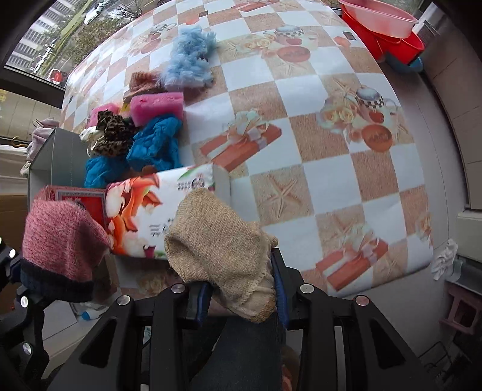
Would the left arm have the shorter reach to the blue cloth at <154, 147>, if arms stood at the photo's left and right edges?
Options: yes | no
yes
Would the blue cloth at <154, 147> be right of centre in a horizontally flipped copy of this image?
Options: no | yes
yes
